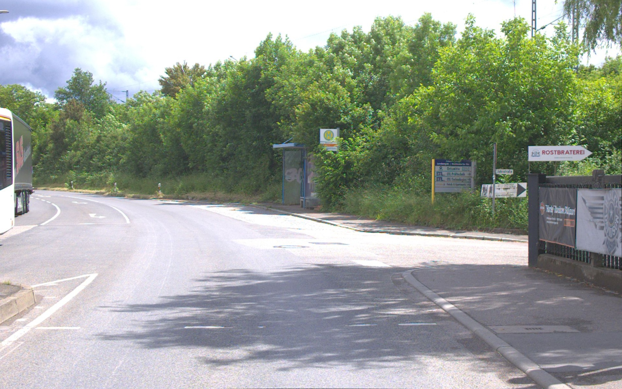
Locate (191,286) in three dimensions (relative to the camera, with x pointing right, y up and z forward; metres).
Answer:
(-1.60, -1.29, 15.09)

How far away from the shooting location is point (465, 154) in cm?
3668

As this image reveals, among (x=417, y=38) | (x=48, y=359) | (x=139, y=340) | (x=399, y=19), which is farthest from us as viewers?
(x=399, y=19)

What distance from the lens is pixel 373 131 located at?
4380 cm

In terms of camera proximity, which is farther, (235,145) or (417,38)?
(235,145)

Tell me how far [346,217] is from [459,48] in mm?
7329

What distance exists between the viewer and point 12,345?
9.80m

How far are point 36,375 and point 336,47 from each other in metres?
45.1

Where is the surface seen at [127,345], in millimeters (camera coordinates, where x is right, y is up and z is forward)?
(-1610, -1365, 9846)

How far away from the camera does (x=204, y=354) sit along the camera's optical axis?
30.7 ft

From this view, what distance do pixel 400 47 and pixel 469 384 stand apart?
135ft

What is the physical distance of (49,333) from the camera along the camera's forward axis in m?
10.5

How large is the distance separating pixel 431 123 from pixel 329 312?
84.9 ft

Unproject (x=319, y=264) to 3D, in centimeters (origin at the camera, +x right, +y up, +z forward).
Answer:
(18, -123, 1870)

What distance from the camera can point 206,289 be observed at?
1458 cm

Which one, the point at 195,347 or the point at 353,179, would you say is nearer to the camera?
the point at 195,347

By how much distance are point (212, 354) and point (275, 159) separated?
52.0 m

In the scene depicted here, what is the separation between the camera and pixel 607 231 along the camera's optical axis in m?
14.0

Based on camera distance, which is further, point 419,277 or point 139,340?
point 419,277

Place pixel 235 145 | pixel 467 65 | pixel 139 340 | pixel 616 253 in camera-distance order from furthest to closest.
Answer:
1. pixel 235 145
2. pixel 467 65
3. pixel 616 253
4. pixel 139 340

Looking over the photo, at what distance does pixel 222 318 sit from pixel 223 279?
441cm

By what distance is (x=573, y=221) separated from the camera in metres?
15.6

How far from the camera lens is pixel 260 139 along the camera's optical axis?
62047 millimetres
